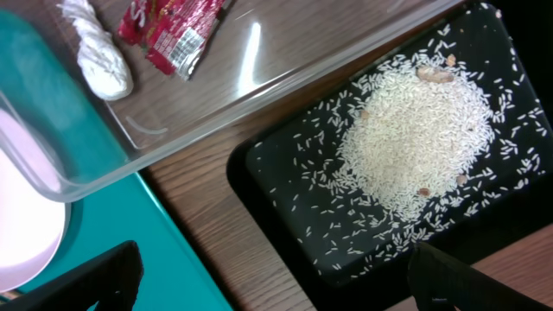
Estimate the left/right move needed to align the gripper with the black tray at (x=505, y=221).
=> I'd say 8.1 inches right.
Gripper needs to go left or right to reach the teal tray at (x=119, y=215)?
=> I'm going with left.
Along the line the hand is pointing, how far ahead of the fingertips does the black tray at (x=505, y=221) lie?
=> 5.1 inches ahead.
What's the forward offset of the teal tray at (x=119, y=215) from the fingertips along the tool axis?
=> 5.7 inches in the pointing direction.
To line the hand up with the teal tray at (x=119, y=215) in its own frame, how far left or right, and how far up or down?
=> You'd move 5.9 inches left and 3.7 inches down.
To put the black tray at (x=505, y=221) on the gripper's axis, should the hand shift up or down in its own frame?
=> Move the gripper down.
